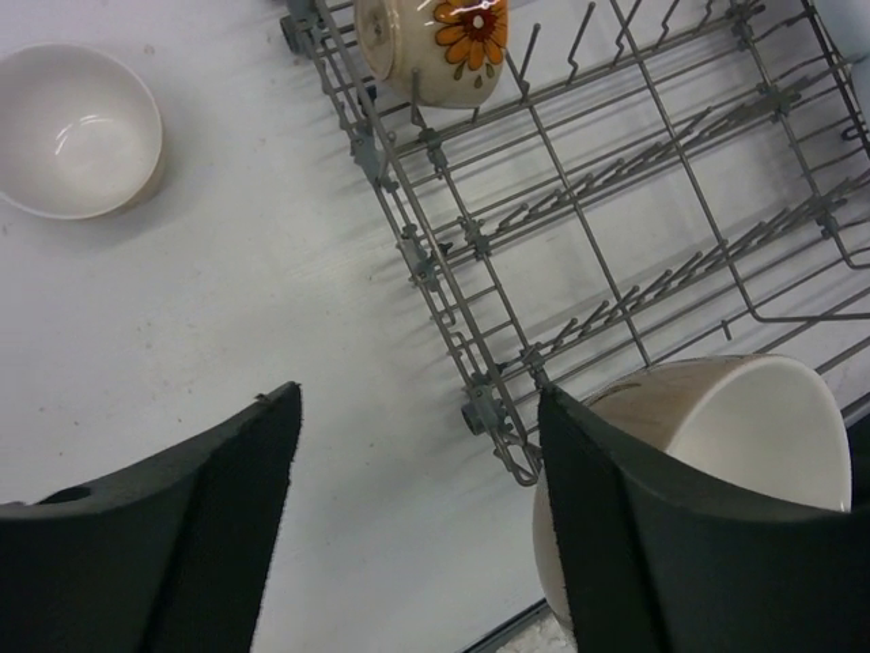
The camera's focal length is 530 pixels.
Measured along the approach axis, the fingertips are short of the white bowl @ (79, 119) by 0.297 meters.
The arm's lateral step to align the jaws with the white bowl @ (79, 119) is 0.260 meters to the left.
